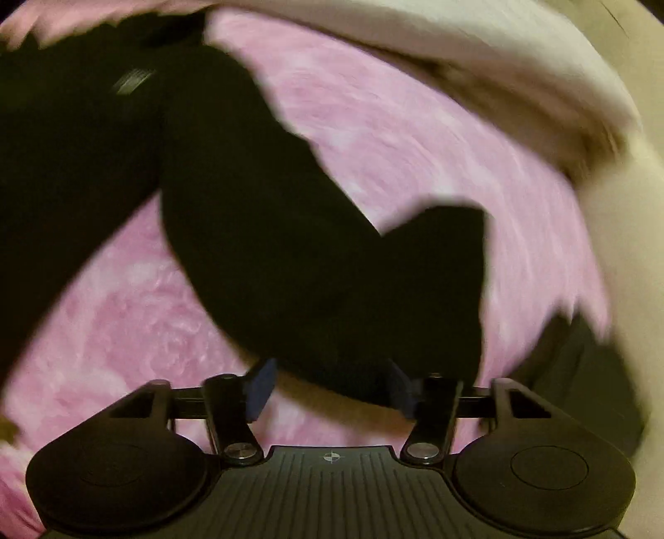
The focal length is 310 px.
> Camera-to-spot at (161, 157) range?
23.6 cm
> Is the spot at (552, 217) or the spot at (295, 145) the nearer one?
The spot at (295, 145)
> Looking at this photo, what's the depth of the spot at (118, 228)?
21.8 cm
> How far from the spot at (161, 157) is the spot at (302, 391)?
23.7 cm
